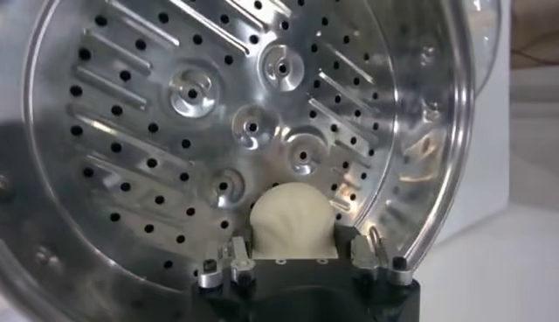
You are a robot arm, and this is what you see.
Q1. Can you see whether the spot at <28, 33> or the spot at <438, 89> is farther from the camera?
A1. the spot at <438, 89>

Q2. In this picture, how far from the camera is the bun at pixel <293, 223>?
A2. 22.0 centimetres

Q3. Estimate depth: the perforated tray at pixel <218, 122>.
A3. 21.4 centimetres

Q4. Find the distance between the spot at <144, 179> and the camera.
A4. 20.2 centimetres

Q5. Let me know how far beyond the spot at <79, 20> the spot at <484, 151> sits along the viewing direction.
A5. 36.4 centimetres

